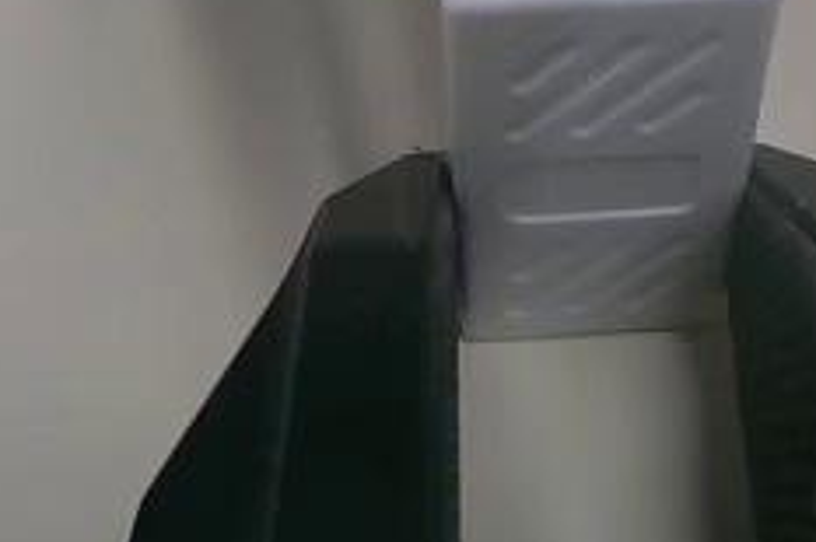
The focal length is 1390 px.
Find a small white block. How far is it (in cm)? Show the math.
Position in the image: (604, 96)
Edges: (449, 93), (763, 72)
Size in the image = √((763 - 449)² + (93 - 72)²) = 315 px
Real size ≈ 2.0 cm
Distance = focal length · real size / size in the image = 1390 · 2.0 / 315 = 8.8 cm
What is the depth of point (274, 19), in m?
0.131
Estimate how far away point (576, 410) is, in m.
0.100
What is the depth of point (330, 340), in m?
0.071
